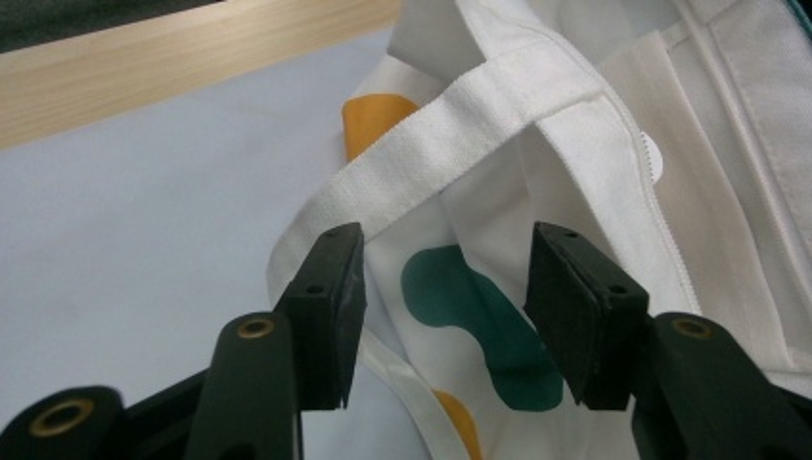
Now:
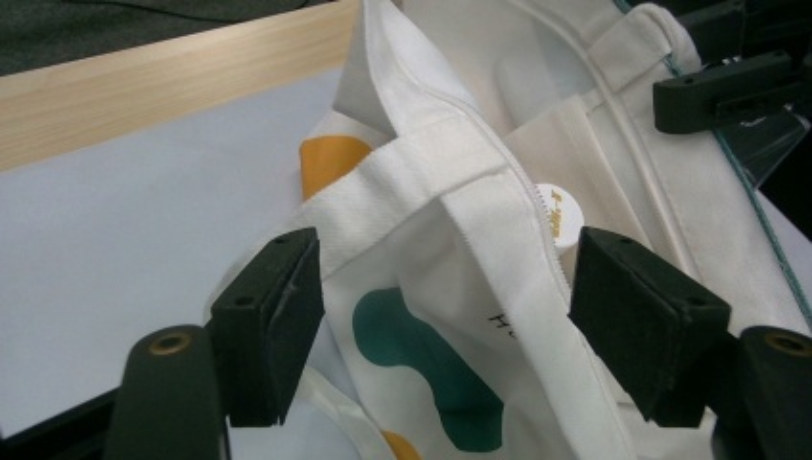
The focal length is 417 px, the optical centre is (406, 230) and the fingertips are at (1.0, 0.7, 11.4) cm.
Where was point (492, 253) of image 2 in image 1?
[593, 179]
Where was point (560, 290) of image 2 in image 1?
[656, 225]
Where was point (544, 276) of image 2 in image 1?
[642, 209]
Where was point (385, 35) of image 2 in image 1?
out of view
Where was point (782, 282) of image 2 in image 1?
out of view
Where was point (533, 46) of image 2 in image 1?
out of view
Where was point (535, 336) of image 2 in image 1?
[640, 269]
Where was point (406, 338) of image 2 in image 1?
[457, 297]
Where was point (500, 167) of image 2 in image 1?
[595, 94]
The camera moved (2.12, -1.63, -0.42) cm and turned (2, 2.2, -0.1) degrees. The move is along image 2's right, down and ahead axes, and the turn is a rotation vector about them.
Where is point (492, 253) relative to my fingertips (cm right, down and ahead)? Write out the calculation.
Same point in image 1: (593, 179)
Lens distortion: small
Without the rotation = (593, 179) rotated by (-2, -2.2, 0.1) degrees = (574, 195)
Parallax in x = 574 − 492 = 82 px
Pixels from centre = 574 − 406 = 168 px
Depth = (focal length × move right − pixels from centre × move ahead) / parallax = (417 × 2.12 − 168 × (-0.42)) / 82 = (884.04 − (-70.56)) / 82 = 954.6 / 82 = 11.6 cm
Right of the camera = (x − centre x) × depth / focal length = (492 − 406) × 11.6 / 417 = 2.4 cm
Down from the camera = (y − centre y) × depth / focal length = (253 − 230) × 11.6 / 417 = 0.6 cm
Offset = (right, down, depth) − fingertips = (2.4, 0.6, 11.6) − (1.0, 0.7, 11.4) = (1.4, -0.1, 0.2) cm
Would the fingertips close on that exact spot? yes
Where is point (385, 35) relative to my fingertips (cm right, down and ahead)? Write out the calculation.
Same point in image 1: out of view, so can't triangulate
Estimated depth ≈ 14.4 cm
Right of the camera = (x − centre x) × depth / focal length = (385 − 406) × 14.4 / 417 = -0.7 cm
Down from the camera = (y − centre y) × depth / focal length = (35 − 230) × 14.4 / 417 = -6.7 cm
Offset = (right, down, depth) − fingertips = (-0.7, -6.7, 14.4) − (1.0, 0.7, 11.4) = (-1.7, -7.4, 3.0) cm
Would the fingertips close on that exact spot? no
